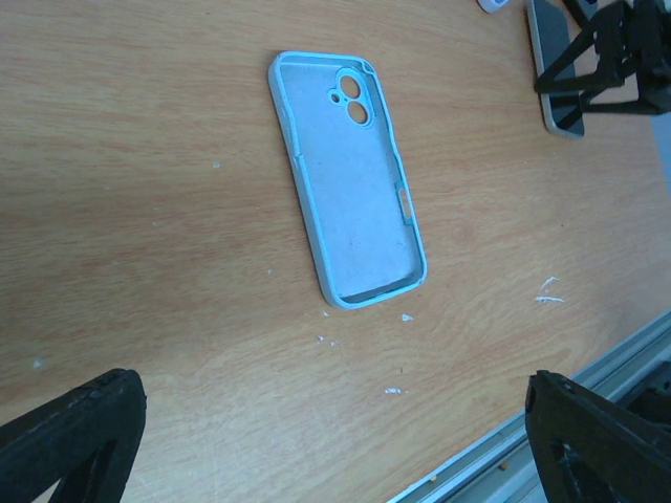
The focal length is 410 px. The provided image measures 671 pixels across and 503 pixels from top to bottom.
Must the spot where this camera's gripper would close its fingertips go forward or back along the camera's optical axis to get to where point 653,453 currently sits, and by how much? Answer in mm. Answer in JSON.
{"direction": "back", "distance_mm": 36}

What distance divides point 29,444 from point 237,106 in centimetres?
19.1

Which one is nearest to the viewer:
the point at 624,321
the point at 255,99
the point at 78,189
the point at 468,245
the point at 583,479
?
the point at 583,479

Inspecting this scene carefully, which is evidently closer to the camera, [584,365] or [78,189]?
[78,189]

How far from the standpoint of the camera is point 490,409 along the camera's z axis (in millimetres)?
294

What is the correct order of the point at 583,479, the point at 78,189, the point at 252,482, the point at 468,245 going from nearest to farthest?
1. the point at 583,479
2. the point at 78,189
3. the point at 252,482
4. the point at 468,245

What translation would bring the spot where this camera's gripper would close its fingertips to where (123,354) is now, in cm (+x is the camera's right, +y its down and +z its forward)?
(-8.9, 1.1, 7.7)

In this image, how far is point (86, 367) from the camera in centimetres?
16.4

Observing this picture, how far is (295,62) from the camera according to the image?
0.790 feet

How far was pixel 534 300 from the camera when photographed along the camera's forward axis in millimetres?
346

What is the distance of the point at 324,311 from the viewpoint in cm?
23.0

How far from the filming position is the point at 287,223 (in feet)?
0.742

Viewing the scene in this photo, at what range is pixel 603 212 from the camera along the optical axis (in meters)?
0.449

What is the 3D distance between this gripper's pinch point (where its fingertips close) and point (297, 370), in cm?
12.5

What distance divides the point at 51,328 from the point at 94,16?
5.56 inches

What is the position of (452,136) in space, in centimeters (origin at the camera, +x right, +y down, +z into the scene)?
(9.4, -8.7, 31.9)

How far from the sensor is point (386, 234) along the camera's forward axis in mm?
260

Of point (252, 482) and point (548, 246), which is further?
point (548, 246)

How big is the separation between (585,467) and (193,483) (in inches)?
6.33

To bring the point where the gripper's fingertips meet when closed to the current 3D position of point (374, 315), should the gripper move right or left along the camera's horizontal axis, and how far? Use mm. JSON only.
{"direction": "right", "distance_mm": 25}

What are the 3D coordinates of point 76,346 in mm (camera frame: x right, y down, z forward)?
(-103, 39, 163)

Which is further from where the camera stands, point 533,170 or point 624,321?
point 624,321

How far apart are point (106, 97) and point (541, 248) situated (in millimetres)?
349

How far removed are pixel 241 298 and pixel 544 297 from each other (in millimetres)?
277

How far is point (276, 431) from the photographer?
0.204 meters

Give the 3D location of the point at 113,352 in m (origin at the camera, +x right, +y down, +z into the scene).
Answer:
(-0.091, 0.044, 0.170)

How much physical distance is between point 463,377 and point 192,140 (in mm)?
230
